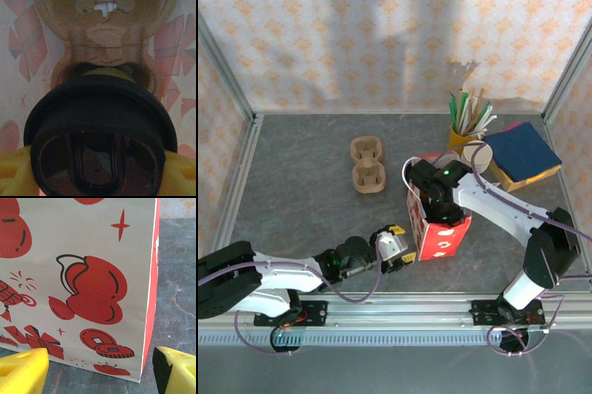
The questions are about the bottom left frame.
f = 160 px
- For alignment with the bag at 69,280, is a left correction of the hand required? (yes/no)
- Yes.
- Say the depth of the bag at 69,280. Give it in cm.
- Roughly 9.5 centimeters.
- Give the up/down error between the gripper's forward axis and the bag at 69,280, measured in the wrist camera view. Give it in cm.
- Up 3.9 centimeters.
